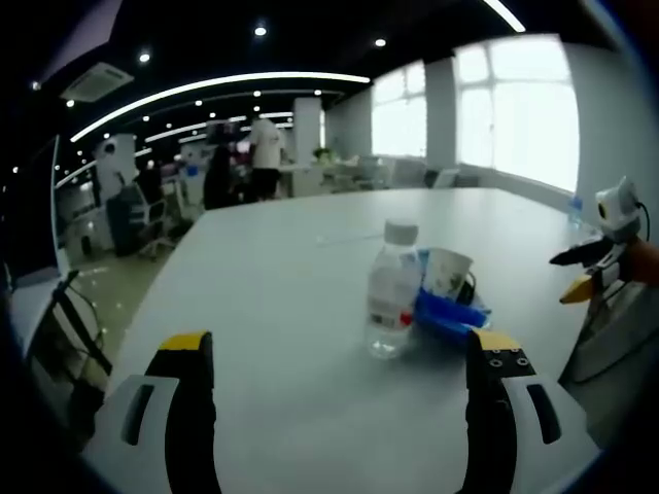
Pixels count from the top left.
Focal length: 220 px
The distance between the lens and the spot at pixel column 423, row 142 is 306.1 cm.
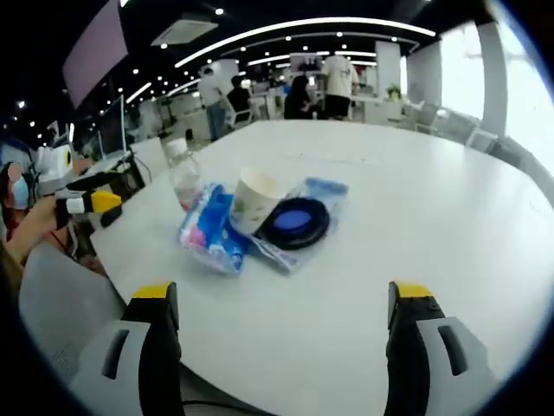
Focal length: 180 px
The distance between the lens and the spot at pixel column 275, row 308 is 20.0 cm.
